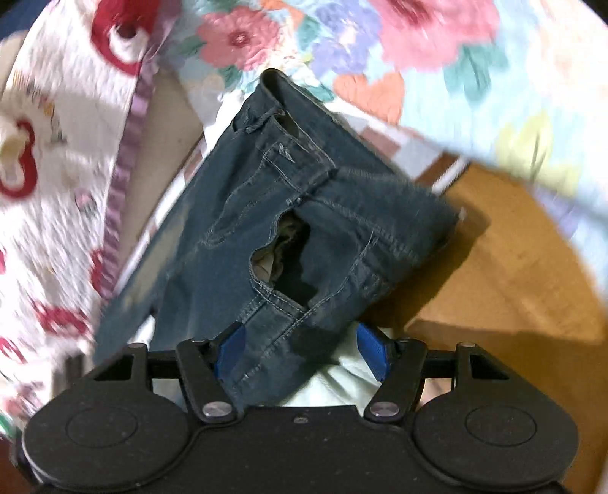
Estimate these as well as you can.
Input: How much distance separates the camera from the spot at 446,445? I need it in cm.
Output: 4.2 centimetres
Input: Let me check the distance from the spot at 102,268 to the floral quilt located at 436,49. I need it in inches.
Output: 34.8 inches
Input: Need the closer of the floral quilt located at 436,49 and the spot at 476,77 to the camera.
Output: The spot at 476,77
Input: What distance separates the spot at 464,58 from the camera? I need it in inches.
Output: 5.1 inches
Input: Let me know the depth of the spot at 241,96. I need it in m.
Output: 0.478 metres
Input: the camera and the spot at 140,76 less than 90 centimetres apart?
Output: Yes
